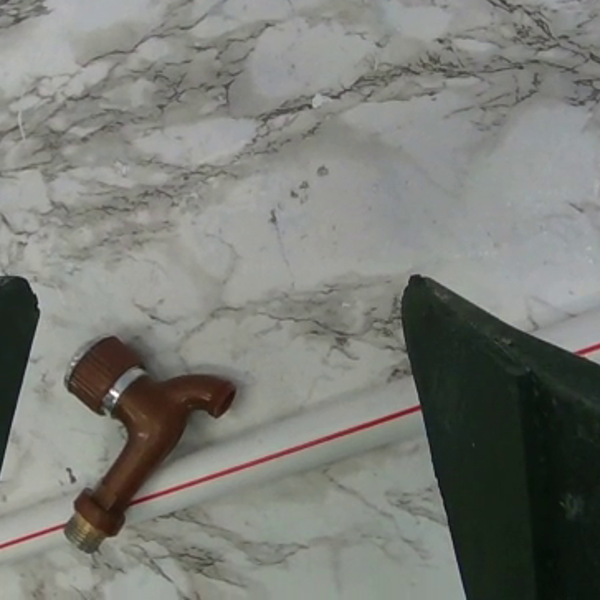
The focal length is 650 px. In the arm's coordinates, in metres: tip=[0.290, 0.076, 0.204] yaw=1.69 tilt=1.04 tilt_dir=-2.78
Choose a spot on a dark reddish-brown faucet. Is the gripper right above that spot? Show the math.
Dark reddish-brown faucet: pixel (139, 427)
Going straight down, the gripper lands at: (373, 288)
Gap right in the picture ≈ -0.117 m
Gap up in the picture ≈ -0.069 m
Picture right, in the arm's axes = (cos(yaw), sin(yaw)) = (cos(1.69), sin(1.69)) = (-0.119, 0.993)
Picture up, in the arm's axes = (-sin(yaw), cos(yaw)) = (-0.993, -0.119)
Move = gap right × picture right + gap up × picture up = -0.117 × (-0.119, 0.993) + (-0.069) × (-0.993, -0.119) = (0.082, -0.108) m
Target = tip + move = (0.290, 0.076) + (0.082, -0.108) = (0.372, -0.032) m
Distance to move = √(0.082² + (-0.108)²) = 0.136 m
Lined up (within 0.02 m)? 0.136 ≥ 0.02, so no
